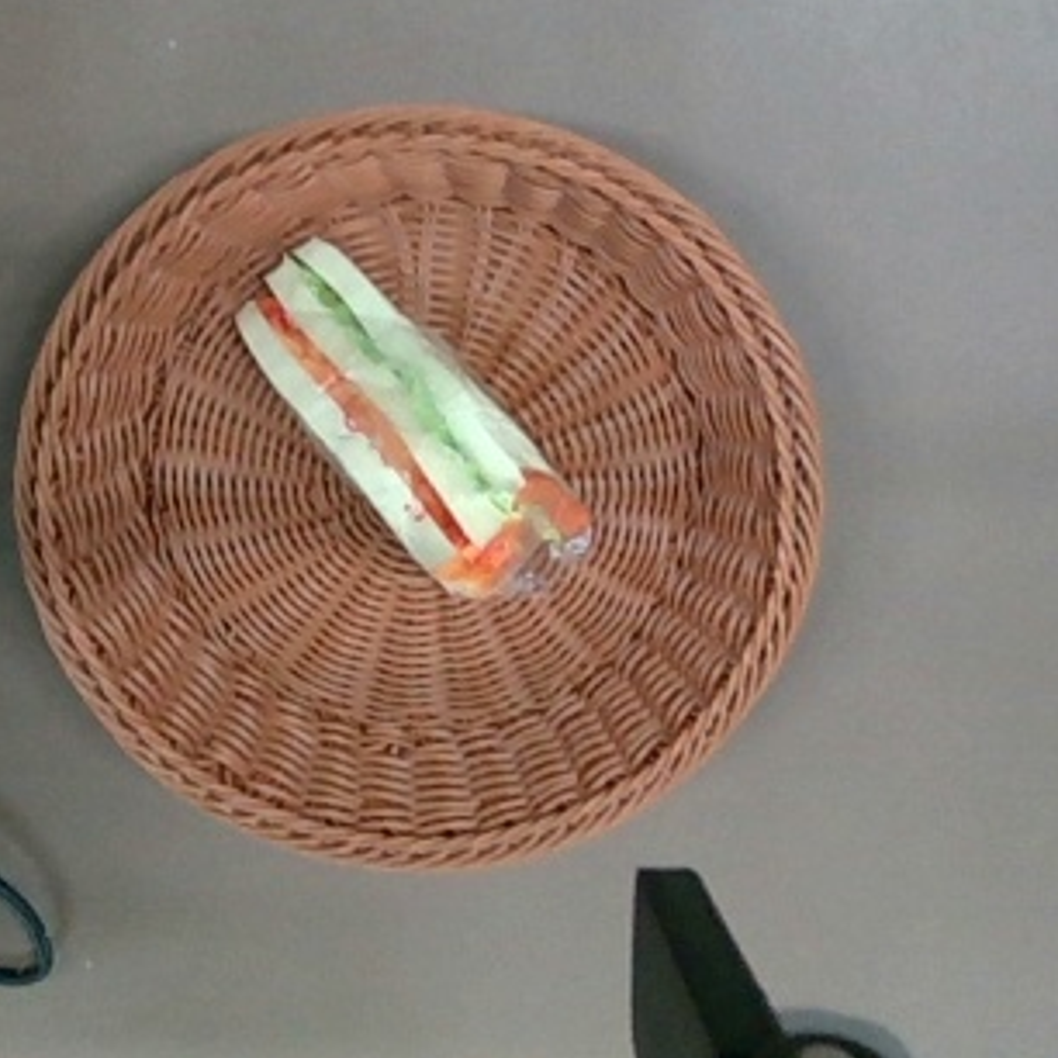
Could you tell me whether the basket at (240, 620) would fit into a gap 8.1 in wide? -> No.
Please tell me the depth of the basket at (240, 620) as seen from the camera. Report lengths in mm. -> 545 mm.
